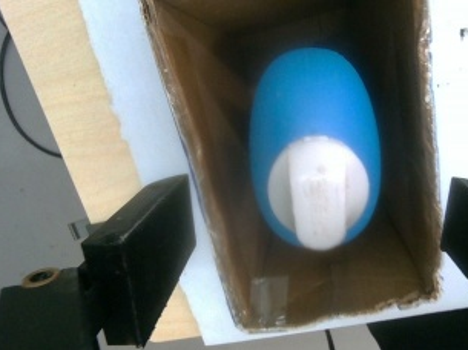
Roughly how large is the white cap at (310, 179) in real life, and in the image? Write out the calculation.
Actual size: about 3.3 cm
Edges: (283, 150), (352, 224)
Size in pixels = sqrt((352 - 283)^2 + (224 - 150)^2) = 101 px
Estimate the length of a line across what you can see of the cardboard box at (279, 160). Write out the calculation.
Actual size: about 9.8 cm
Edges: (192, 166), (434, 152)
Size in pixels = sqrt((434 - 192)^2 + (166 - 152)^2) = 242 px
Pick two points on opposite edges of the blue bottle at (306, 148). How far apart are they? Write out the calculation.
Actual size: about 5.2 cm
Edges: (250, 148), (379, 148)
Size in pixels = 379 - 250 = 129 px
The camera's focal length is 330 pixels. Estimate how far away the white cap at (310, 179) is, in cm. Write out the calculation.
Distance = focal length * actual size / size in pixels = 330 * 3.3 / 101 = 10.8 cm
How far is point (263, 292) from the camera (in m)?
0.172
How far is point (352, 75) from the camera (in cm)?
13.7
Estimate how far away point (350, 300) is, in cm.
16.1
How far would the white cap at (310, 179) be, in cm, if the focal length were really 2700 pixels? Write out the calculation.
Distance = focal length * actual size / size in pixels = 2700 * 3.3 / 101 = 88.2 cm
